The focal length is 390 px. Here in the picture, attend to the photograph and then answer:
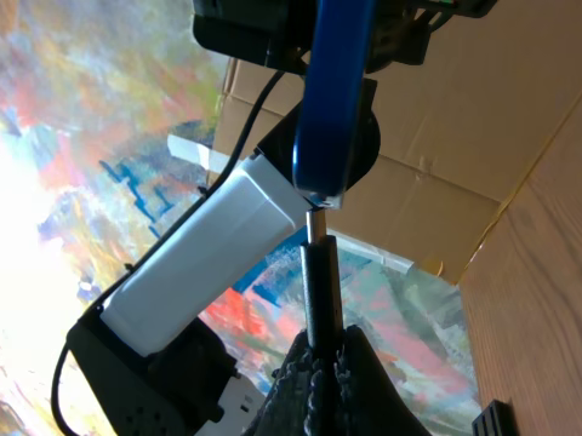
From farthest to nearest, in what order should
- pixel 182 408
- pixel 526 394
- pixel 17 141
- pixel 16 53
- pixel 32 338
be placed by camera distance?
pixel 32 338, pixel 17 141, pixel 16 53, pixel 526 394, pixel 182 408

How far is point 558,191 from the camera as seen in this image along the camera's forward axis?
58.4 centimetres

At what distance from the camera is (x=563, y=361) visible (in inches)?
17.15

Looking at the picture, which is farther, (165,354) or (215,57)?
(215,57)

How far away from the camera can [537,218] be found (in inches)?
24.25

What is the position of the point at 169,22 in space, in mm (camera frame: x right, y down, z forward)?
(-245, -397, 810)

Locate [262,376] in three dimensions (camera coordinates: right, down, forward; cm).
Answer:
(-8.2, 46.6, 116.7)

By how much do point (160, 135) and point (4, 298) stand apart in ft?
2.876

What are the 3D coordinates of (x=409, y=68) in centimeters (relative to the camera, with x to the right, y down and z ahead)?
(21.2, -26.8, 68.7)

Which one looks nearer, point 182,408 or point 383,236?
point 182,408

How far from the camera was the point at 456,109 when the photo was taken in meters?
0.698

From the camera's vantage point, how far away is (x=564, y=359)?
43.7 cm

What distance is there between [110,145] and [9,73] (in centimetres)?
28.7

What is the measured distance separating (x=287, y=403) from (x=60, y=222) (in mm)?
1228

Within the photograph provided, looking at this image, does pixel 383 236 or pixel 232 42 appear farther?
pixel 383 236

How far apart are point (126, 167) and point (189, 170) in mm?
168

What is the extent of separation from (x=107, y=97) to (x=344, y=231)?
0.619 metres

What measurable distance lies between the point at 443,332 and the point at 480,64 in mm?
609

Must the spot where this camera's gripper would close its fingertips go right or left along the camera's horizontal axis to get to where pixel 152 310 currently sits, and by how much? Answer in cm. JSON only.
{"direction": "left", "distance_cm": 10.6}

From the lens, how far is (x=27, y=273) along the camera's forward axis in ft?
4.091

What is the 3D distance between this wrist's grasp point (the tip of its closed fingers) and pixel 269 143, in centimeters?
16.2

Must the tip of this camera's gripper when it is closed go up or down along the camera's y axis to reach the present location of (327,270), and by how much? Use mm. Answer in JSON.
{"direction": "up", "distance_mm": 23}

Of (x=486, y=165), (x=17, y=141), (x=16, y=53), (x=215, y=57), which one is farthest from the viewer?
(x=17, y=141)

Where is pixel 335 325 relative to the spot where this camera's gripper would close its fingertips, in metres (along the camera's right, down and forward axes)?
(0.003, -0.011, -0.010)

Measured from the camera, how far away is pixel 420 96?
0.706 m

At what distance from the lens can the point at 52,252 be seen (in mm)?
1180

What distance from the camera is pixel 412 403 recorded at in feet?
3.463
